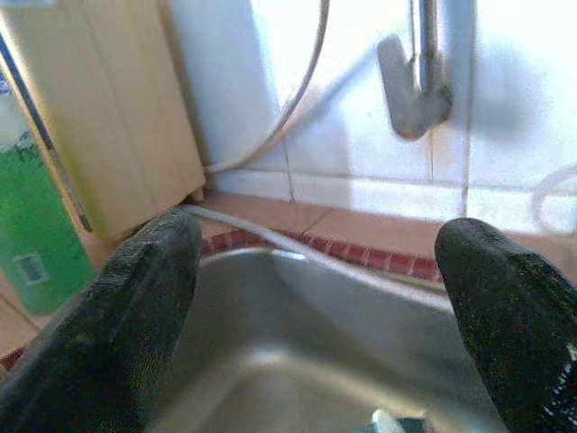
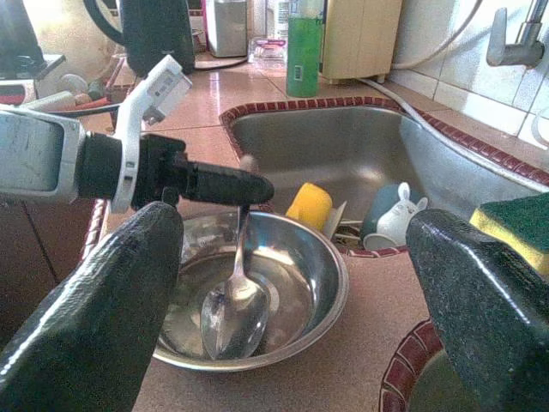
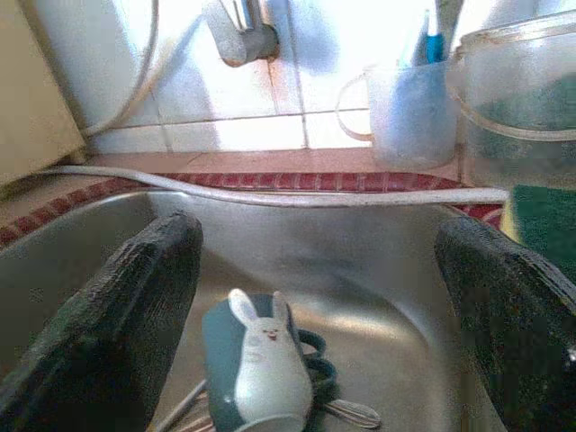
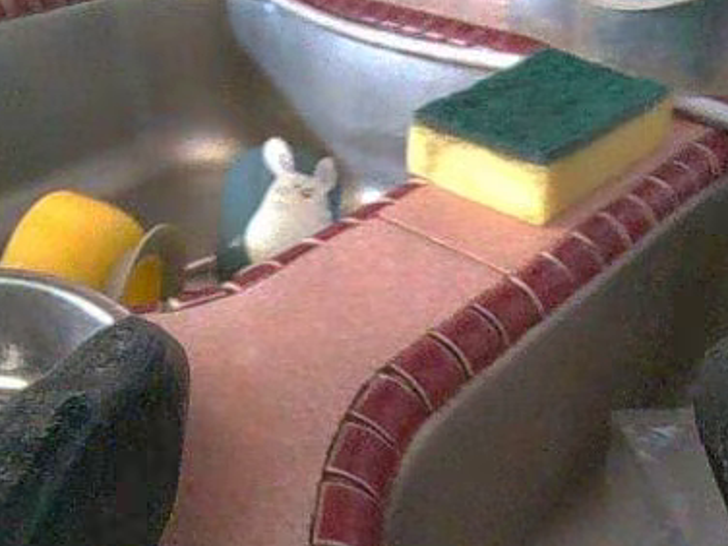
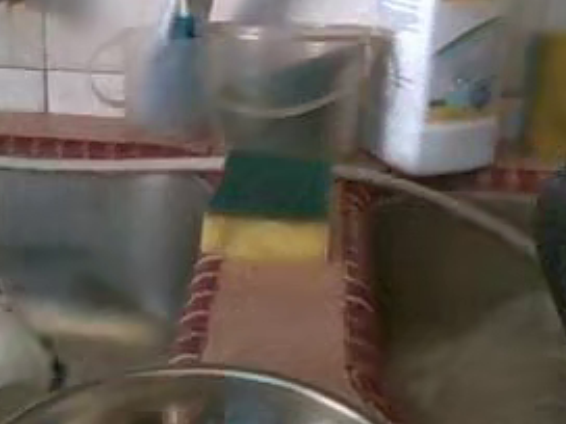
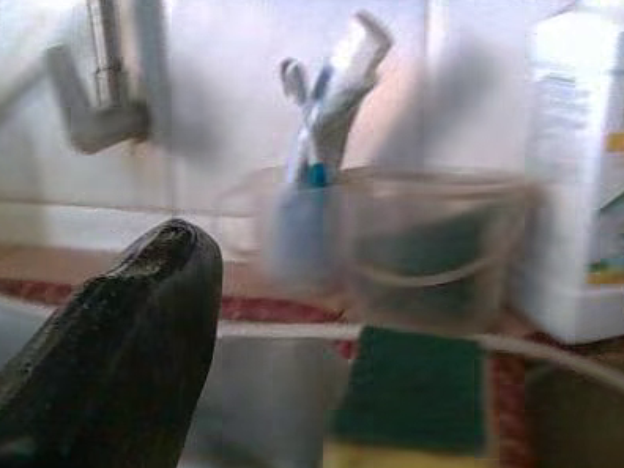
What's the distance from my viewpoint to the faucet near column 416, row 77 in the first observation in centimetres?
25.6 cm
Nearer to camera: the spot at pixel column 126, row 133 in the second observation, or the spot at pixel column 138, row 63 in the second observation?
the spot at pixel column 126, row 133 in the second observation
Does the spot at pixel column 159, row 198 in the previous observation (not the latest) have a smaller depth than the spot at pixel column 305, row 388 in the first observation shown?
nope
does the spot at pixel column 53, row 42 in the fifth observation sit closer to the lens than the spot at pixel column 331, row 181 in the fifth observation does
nope
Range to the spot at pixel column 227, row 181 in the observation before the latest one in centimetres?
47.8 cm
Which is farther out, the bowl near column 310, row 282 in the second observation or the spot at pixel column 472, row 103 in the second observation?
the spot at pixel column 472, row 103 in the second observation
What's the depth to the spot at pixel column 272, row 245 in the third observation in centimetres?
34.7 cm
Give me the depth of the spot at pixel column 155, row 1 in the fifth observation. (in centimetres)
63.1 cm
